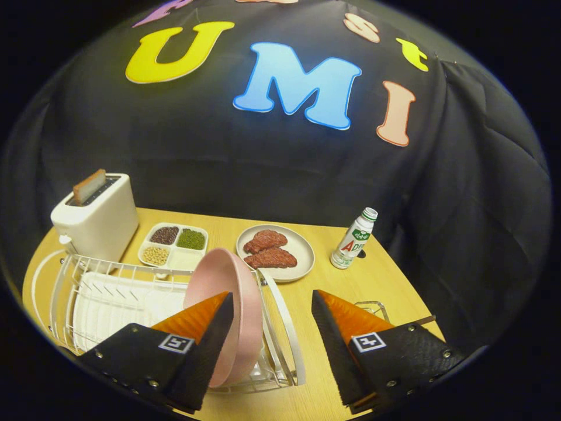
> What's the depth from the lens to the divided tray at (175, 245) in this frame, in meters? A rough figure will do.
About 0.41 meters.
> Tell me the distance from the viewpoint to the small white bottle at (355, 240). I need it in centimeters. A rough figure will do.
About 45 centimeters.
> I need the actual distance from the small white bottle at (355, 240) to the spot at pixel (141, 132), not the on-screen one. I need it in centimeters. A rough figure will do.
About 68 centimeters.
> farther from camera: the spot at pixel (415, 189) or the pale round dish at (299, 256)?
The spot at pixel (415, 189).
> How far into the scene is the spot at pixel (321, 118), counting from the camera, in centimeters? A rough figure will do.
About 51 centimeters.
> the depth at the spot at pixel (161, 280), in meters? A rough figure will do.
About 0.31 meters.
